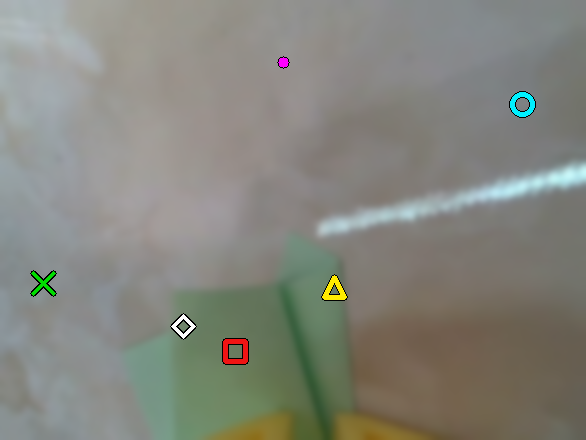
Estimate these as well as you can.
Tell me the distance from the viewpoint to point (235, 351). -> 0.098 metres.
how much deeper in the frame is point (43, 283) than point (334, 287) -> 0.070 metres.
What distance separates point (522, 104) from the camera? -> 0.061 metres.
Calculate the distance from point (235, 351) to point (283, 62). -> 0.056 metres.
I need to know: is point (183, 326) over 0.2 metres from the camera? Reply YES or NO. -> NO.
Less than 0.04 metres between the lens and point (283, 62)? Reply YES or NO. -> NO.
